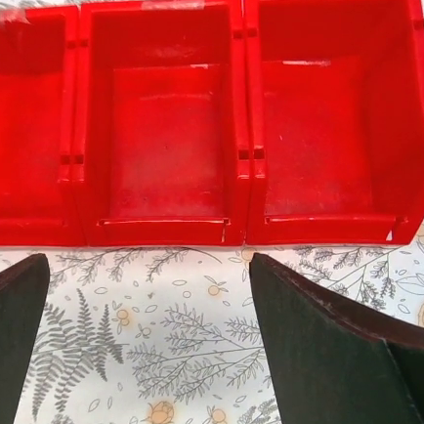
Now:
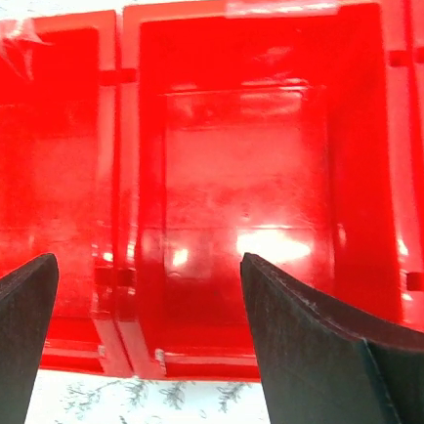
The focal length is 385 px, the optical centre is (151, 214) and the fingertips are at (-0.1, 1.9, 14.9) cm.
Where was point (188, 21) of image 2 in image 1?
[120, 13]
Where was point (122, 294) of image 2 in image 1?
[76, 169]
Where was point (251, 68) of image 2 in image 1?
[161, 47]
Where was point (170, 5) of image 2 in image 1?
[109, 3]
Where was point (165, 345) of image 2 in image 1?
[107, 218]
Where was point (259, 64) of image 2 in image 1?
[166, 44]
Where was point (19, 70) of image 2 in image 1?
[13, 44]
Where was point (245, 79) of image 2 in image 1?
[159, 56]
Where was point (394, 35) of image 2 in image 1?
[235, 21]
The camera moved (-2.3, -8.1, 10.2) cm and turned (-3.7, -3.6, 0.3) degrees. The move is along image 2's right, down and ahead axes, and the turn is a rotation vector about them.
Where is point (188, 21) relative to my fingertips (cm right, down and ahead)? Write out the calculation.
In image 1: (120, 13)
Lens distortion: small
Without the rotation = (120, 13) rotated by (3.7, 3.6, -0.3) degrees = (142, -19)
Parallax in x = 142 - 188 = -46 px
Pixels from centre = 142 - 151 = -9 px
Depth = (focal length * move right - pixels from centre * move ahead) / parallax = (385 * (-2.3) - (-9) * 10.2) / (-46) = (-885.5 - (-91.8)) / (-46) = -793.7 / (-46) = 17.3 cm
Right of the camera = (x - centre x) * depth / focal length = (188 - 151) * 17.3 / 385 = 1.7 cm
Down from the camera = (y - centre y) * depth / focal length = (21 - 214) * 17.3 / 385 = -8.7 cm
From the fingertips = (right, down, depth) - fingertips = (1.7, -8.7, 17.3) - (-0.1, 1.9, 14.9) = (1.8, -10.6, 2.4) cm
Is that point where the fingertips would close? no
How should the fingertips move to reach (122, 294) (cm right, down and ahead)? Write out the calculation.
In image 1: (76, 169)
Lens distortion: small
Without the rotation = (76, 169) rotated by (3.7, 3.6, -0.3) degrees = (100, 144)
Parallax in y = 144 - 294 = -150 px
Pixels from centre = 144 - 214 = -70 px
Depth = (focal length * move down - pixels from centre * move ahead) / parallax = (385 * (-8.1) - (-70) * 10.2) / (-150) = (-3118.5 - (-714)) / (-150) = -2404.5 / (-150) = 16.0 cm
Right of the camera = (x - centre x) * depth / focal length = (122 - 151) * 16.0 / 385 = -1.2 cm
Down from the camera = (y - centre y) * depth / focal length = (294 - 214) * 16.0 / 385 = 3.3 cm
From the fingertips = (right, down, depth) - fingertips = (-1.2, 3.3, 16.0) - (-0.1, 1.9, 14.9) = (-1.1, 1.4, 1.1) cm
Is that point where the fingertips would close? no
